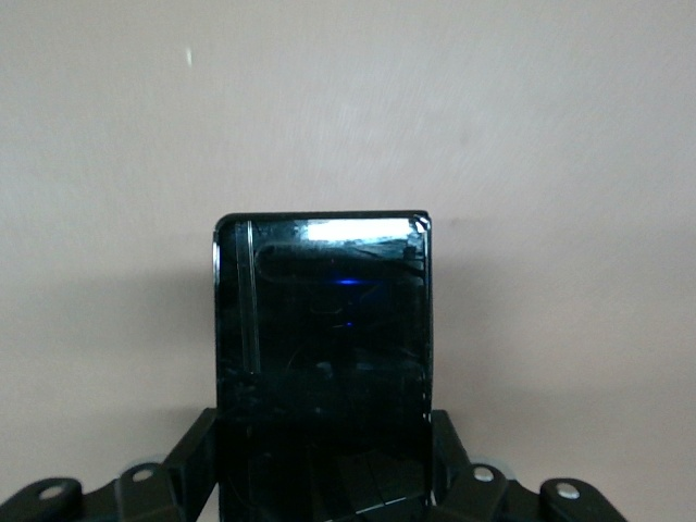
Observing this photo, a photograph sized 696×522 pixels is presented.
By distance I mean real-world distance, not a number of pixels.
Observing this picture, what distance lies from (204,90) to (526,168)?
128 millimetres

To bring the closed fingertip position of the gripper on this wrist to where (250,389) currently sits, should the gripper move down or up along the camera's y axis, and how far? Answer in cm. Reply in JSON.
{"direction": "up", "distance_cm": 2.4}

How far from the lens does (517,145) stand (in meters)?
0.164

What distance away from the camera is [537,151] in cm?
16.4

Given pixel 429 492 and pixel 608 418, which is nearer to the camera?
pixel 429 492

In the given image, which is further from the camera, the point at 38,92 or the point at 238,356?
the point at 38,92

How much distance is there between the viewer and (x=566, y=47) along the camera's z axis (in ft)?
0.523

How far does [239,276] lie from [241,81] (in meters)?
0.079

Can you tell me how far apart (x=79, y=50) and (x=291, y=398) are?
149mm

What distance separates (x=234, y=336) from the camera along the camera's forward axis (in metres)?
0.130

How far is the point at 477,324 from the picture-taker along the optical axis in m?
0.171

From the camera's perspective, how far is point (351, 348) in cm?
13.0

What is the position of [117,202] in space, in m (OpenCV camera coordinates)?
(-0.091, -0.024, 0.163)

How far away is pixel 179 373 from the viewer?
0.559 feet

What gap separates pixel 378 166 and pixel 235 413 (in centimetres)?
10.2

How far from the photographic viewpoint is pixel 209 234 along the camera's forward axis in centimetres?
16.5

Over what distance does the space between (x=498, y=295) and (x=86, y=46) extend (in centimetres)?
18.4

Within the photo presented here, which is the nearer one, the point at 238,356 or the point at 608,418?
the point at 238,356

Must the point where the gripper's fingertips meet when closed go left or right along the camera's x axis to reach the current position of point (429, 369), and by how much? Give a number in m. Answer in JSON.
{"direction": "right", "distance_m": 0.034}

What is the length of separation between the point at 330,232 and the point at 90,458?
0.469 ft

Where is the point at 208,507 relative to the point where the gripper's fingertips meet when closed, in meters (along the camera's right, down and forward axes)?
(-0.047, 0.035, 0.004)

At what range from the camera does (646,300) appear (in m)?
0.171

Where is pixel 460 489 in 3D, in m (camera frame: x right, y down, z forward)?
(0.027, 0.055, 0.102)

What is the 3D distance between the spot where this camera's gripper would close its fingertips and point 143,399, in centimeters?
7.6

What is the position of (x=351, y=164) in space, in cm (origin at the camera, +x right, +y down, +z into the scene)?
(0.0, -3.9, 16.3)
